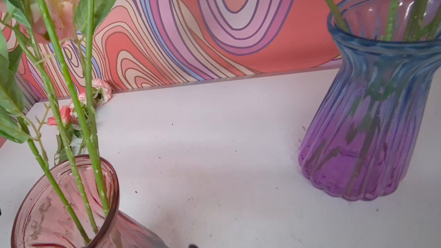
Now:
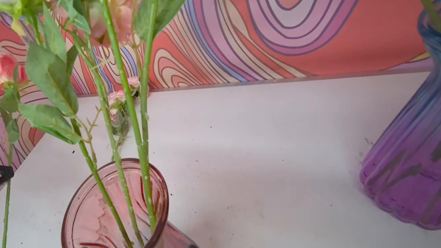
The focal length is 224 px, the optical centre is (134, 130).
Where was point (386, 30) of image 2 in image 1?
[315, 31]
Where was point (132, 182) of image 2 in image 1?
[87, 179]
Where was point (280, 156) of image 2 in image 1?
[233, 147]
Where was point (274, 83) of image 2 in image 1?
[227, 81]
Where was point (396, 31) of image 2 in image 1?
[322, 33]
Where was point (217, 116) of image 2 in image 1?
[178, 113]
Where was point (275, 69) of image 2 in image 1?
[228, 68]
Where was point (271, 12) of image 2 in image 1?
[221, 15]
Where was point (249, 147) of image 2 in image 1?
[206, 141]
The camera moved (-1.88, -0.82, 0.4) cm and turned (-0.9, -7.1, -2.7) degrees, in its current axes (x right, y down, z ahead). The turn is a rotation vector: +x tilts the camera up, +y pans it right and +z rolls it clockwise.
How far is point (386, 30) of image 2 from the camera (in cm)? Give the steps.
In image 1: (315, 31)
Lens distortion: small, but non-square pixels can throw off triangulation
Depth by eye ≈ 39.4 cm
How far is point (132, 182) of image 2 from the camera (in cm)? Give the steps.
In image 1: (87, 179)
Lens distortion: small
With the camera's turn undone = (87, 179) rotated by (0.9, 7.1, 2.7) degrees = (113, 173)
Disparity in x = 113 − 132 = -19 px
Pixels from centre = 113 − 134 = -21 px
Depth = (focal length × move right − pixels from centre × move ahead) ÷ disparity = (224 × (-1.88) − (-21) × 0.4) ÷ (-19) = (-421.12 − (-8.4)) ÷ (-19) = -412.72 ÷ (-19) = 21.7 cm
